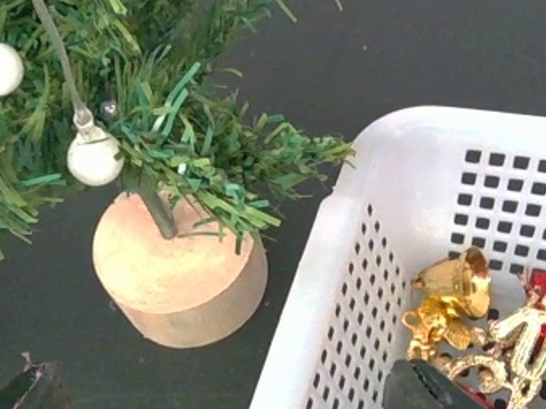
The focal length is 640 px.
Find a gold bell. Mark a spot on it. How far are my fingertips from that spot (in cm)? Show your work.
Where the fingertips would meet: pixel (228, 395), depth ~ 9.6 cm
Gold bell: pixel (459, 278), depth ~ 31.9 cm
Forward = object depth - fingertip depth = 31.9 - 9.6 = 22.3 cm
Right of the fingertips ~ 12.4 cm
Down from the fingertips ~ 1.9 cm
Straight-line distance = sqrt(forward**2 + right**2 + down**2) = sqrt(22.3**2 + 12.4**2 + 1.9**2) = 25.6 cm
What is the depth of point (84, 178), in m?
0.169
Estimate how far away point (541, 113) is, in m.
0.406
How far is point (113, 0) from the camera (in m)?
0.151
